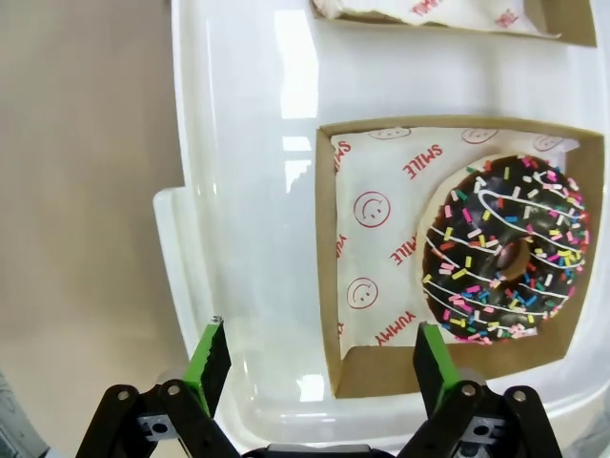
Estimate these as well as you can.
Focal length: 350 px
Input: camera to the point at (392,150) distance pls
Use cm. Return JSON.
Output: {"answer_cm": 15.6}
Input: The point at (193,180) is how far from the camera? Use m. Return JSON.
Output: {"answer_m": 0.150}
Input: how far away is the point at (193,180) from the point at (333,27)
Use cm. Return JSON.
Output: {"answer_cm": 9.6}
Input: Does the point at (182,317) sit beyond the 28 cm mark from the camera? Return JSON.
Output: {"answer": false}
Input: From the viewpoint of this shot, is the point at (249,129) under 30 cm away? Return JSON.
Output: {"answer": true}
